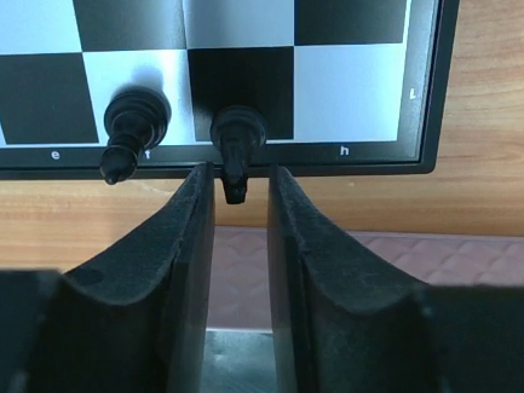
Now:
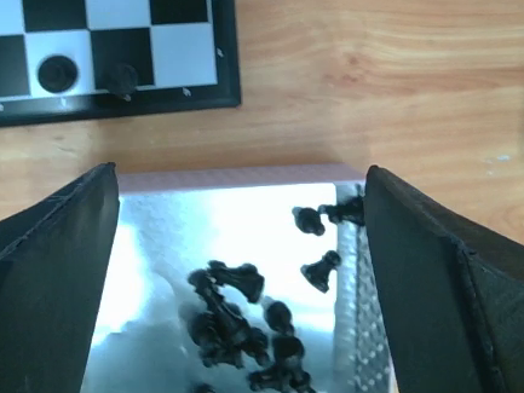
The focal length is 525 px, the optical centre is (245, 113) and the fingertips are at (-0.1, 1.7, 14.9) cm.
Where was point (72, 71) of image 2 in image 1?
[160, 114]
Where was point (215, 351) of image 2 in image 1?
out of view
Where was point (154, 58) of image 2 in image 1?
[295, 100]
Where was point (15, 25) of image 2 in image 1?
[66, 41]
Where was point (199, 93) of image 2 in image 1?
[363, 152]
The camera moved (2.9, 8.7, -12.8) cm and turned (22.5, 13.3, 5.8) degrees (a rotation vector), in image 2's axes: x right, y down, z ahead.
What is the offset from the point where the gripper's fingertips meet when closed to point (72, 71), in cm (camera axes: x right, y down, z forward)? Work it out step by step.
Match in image 1: (160, 114)
Lens distortion: small
With the camera's turn undone = (160, 114) rotated by (-22.5, -13.3, -5.8) degrees = (24, 358)
Disparity in y = 358 − 71 = 287 px
Pixels from centre = 358 − 113 = 245 px
Depth = (focal length × move down − pixels from centre × move ahead) ÷ disparity = (525 × 8.7 − 245 × (-12.8)) ÷ 287 = (4567.5 − (-3136)) ÷ 287 = 7703.5 ÷ 287 = 26.8 cm
Right of the camera = (x − centre x) × depth ÷ focal length = (72 − 245) × 26.8 ÷ 525 = -8.8 cm
Down from the camera = (y − centre y) × depth ÷ focal length = (71 − 113) × 26.8 ÷ 525 = -2.1 cm
Offset = (right, down, depth) − fingertips = (-8.8, -2.1, 26.8) − (-0.1, 1.7, 14.9) = (-8.7, -3.8, 11.9) cm
Between the fingers? no
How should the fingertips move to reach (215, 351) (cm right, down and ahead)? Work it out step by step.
Match in image 1: out of view, so can't triangulate
Estimated depth ≈ 30.6 cm
Right of the camera = (x − centre x) × depth ÷ focal length = (215 − 245) × 30.6 ÷ 525 = -1.7 cm
Down from the camera = (y − centre y) × depth ÷ focal length = (351 − 113) × 30.6 ÷ 525 = 13.9 cm
Offset = (right, down, depth) − fingertips = (-1.7, 13.9, 30.6) − (-0.1, 1.7, 14.9) = (-1.6, 12.2, 15.7) cm
Between the fingers? no
